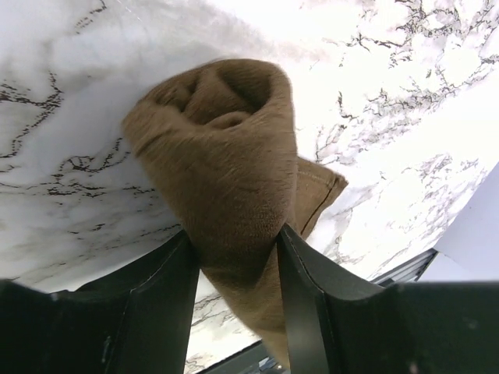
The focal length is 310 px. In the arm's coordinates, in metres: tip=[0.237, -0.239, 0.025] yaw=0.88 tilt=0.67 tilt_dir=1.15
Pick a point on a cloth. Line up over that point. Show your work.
Cloth: pixel (210, 134)
Going straight down, the gripper lands at: (238, 229)
Error right in the picture ~ -0.012 m
Error up in the picture ~ 0.059 m
Picture right, in the arm's axes = (cos(yaw), sin(yaw)) = (cos(0.88), sin(0.88)) = (0.637, 0.771)
Picture up, in the arm's axes = (-sin(yaw), cos(yaw)) = (-0.771, 0.637)
Move = error right * picture right + error up * picture up = -0.012 * (0.637, 0.771) + 0.059 * (-0.771, 0.637) = (-0.053, 0.028) m
New position = tip + move = (0.237, -0.239) + (-0.053, 0.028) = (0.184, -0.211) m
Length of the move = sqrt((-0.053)**2 + 0.028**2) = 0.060 m
Lined up before moving (within 0.02 m)? 0.060 >= 0.02, so no
